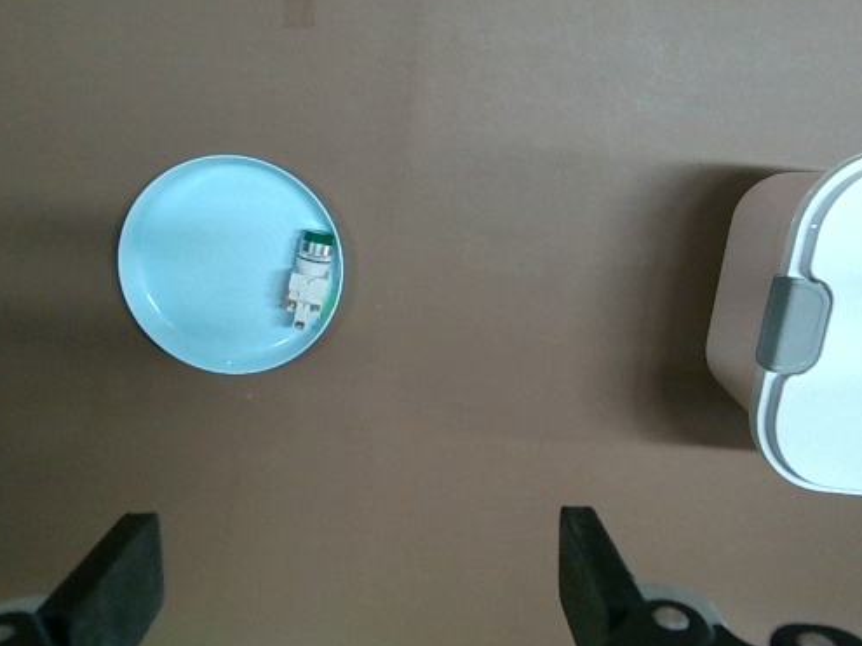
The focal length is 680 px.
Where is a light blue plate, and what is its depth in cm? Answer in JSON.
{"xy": [213, 232], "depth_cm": 56.5}
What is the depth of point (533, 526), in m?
0.634
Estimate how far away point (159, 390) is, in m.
0.595
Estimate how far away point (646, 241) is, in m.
0.582
